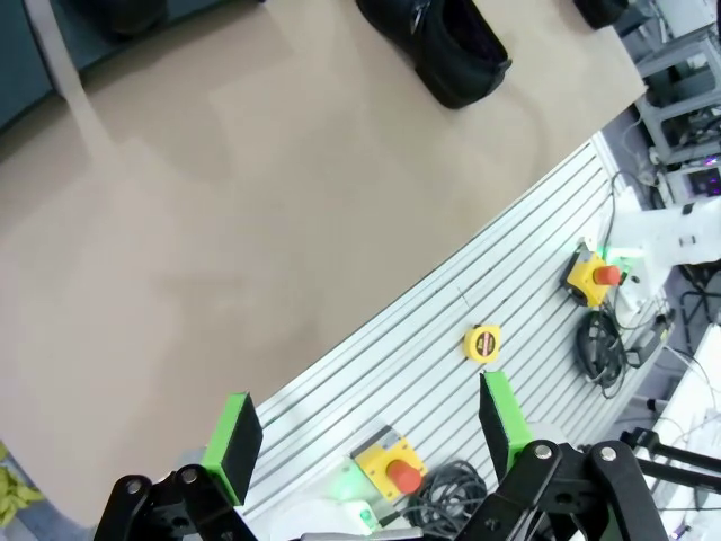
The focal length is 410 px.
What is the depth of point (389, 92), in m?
0.44
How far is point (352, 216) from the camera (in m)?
0.43
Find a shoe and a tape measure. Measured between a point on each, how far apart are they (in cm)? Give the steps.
Shoe: pixel (459, 55), depth ≈ 39.0 cm
Tape measure: pixel (481, 340), depth ≈ 62.2 cm
Difference across the image ≈ 35.0 cm
Depth difference = 62.2 − 39.0 = 23.2 cm
Straight-line distance = √(difference across the image² + depth difference²) = √(35.0² + 23.2²) = 42.0 cm
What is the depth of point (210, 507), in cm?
8.5
